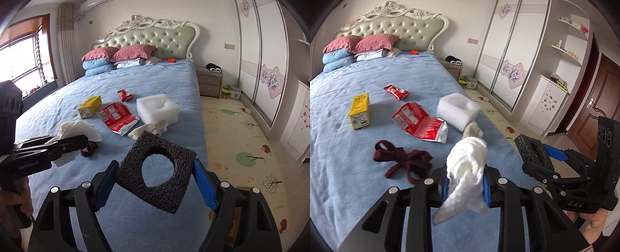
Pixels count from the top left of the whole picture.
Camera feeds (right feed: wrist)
Range to the crumpled white tissue at (467, 167) (centimeters)? Round it. Answer in JSON. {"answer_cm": 9}
How far is the surface at (370, 91) from me, looking through this camera (centimeters)? Round it. Answer in JSON. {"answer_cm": 33}
Which of these two is further from the camera: the surface at (416, 180), the surface at (498, 144)? Answer in JSON. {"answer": "surface at (498, 144)"}
